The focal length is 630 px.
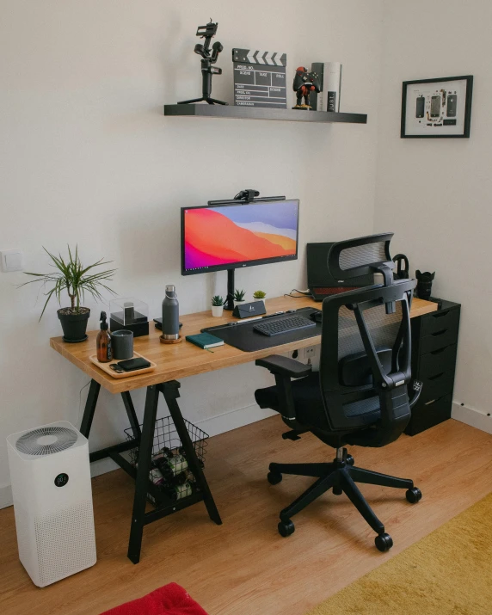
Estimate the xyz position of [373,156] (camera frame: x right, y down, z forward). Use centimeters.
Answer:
(78, -92, 388)

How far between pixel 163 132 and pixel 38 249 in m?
0.80

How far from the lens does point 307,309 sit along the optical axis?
326cm

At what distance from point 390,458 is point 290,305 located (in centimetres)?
93

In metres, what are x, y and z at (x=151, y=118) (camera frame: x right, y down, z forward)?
(-0.43, -0.86, 2.88)

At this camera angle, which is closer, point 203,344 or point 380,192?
point 203,344

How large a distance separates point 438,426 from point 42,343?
7.28ft

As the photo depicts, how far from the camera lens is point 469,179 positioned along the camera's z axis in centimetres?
342

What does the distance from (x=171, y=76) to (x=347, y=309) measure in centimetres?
140

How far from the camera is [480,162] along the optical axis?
3357 millimetres

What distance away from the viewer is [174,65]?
2896mm

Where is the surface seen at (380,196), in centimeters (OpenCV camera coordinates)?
(83, -69, 392)

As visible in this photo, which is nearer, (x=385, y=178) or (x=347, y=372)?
(x=347, y=372)

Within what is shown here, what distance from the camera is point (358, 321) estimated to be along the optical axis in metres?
2.32

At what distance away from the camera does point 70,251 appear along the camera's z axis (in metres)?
2.76

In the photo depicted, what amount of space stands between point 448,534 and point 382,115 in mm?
2416

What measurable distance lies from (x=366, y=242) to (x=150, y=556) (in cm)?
148

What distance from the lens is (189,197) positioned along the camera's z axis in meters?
3.09

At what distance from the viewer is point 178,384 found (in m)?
2.45

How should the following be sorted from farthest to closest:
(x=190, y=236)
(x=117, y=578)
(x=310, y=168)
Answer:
(x=310, y=168), (x=190, y=236), (x=117, y=578)

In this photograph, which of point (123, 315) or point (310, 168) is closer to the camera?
point (123, 315)

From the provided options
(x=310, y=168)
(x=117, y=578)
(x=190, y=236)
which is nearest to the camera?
(x=117, y=578)

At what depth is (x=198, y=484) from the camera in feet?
8.65
